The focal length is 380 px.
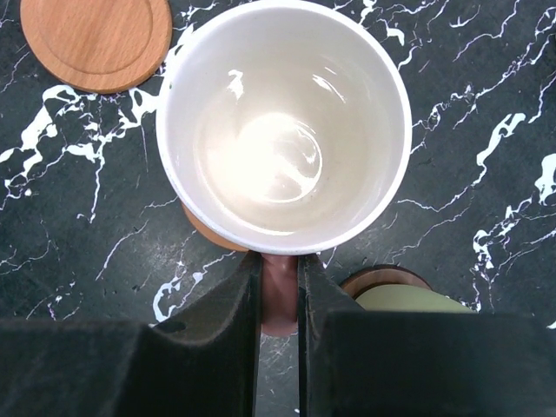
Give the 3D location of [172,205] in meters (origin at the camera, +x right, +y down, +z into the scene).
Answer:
(-0.071, -0.002, 0.261)

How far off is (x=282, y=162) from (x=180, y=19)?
0.163 metres

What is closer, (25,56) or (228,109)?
(228,109)

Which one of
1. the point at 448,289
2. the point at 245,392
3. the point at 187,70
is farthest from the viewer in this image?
the point at 448,289

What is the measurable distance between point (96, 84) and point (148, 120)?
3.6 centimetres

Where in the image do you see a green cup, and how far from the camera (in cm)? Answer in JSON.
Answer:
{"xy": [406, 298], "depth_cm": 21.1}

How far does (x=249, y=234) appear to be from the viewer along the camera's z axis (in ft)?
0.417

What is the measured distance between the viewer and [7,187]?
25.5cm

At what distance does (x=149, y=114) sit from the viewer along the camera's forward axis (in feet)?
0.843

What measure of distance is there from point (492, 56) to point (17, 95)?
0.328 meters

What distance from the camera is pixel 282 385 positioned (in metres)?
0.274

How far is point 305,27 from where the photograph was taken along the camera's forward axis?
12.1 centimetres

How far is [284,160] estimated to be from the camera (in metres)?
0.152

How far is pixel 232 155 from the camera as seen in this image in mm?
145

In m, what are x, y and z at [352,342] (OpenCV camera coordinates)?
(0.006, 0.012, 0.032)

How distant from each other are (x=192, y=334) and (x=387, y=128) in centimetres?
9.2

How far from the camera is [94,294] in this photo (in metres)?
0.262

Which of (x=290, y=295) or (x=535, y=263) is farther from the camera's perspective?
(x=535, y=263)
